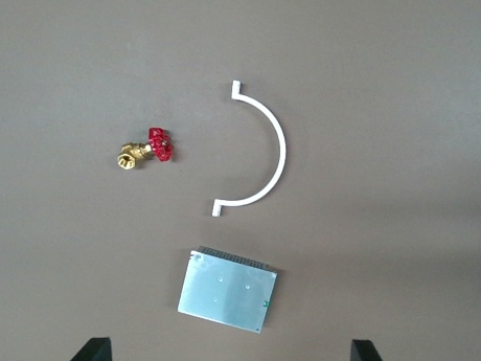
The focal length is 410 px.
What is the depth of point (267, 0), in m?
0.575
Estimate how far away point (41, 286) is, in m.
0.655
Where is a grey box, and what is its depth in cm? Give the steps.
Position in the image: (228, 287)
Opposite edges: (185, 277), (269, 300)
Apparent size = √((269 − 185)² + (300 − 277)²) = 87 px
True size ≈ 12.9 cm
Depth = focal length × true size / apparent size = 410 × 12.9 / 87 = 60.8 cm
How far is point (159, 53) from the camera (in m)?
0.592
